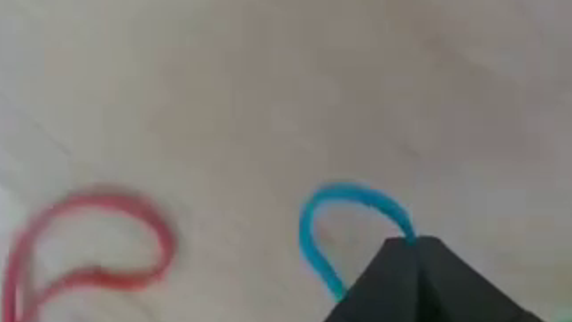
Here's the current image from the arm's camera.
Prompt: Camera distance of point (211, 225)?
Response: Around 131 mm.

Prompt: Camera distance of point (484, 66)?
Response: Around 110 mm.

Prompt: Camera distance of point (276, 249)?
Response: Around 131 mm.

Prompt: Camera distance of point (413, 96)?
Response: Around 114 mm.

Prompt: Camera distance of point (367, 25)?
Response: Around 110 mm.

